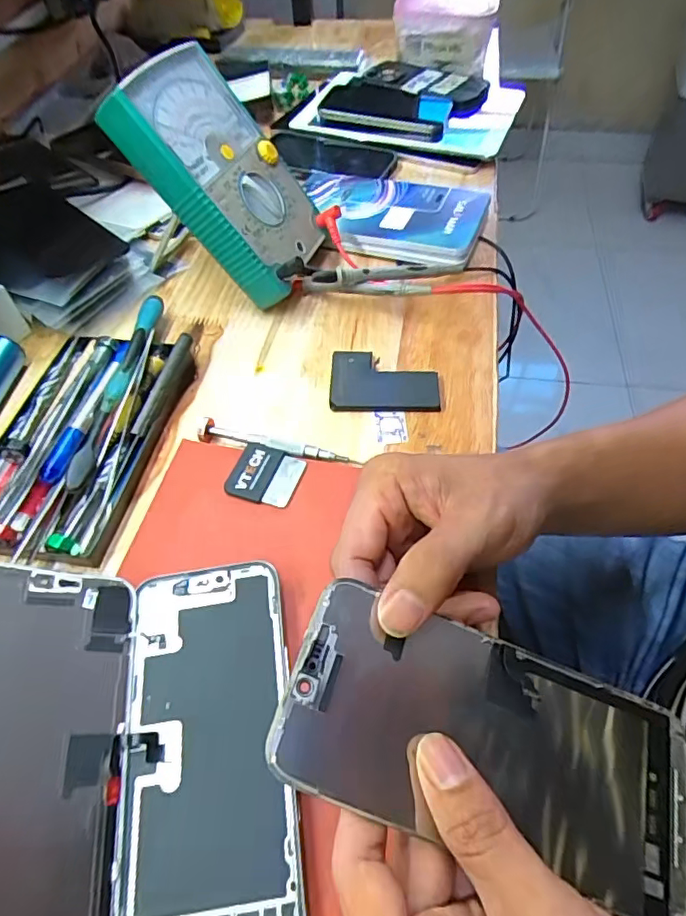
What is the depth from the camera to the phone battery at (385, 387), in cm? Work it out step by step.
Opposite edges: (330, 382), (440, 384)
True span parallel to the image plane ≈ 7.9 cm
Span in pixels = √((440 − 330)² + (384 − 382)²) = 110 px
Focal length ≈ 540 px
Depth = focal length × true span / span in pixels = 540 × 7.9 / 110 = 38.8 cm
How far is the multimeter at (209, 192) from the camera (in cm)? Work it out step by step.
Opposite edges: (115, 86), (290, 294)
True span parallel to the image plane ≈ 20.3 cm
Span in pixels = √((290 − 115)² + (294 − 86)²) = 272 px
Depth = focal length × true span / span in pixels = 540 × 20.3 / 272 = 40.3 cm
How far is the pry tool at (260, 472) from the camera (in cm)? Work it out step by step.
Opposite edges: (233, 467), (297, 488)
True span parallel to the image plane ≈ 4.1 cm
Span in pixels = √((297 − 233)² + (488 − 467)²) = 67 px
Depth = focal length × true span / span in pixels = 540 × 4.1 / 67 = 33.0 cm
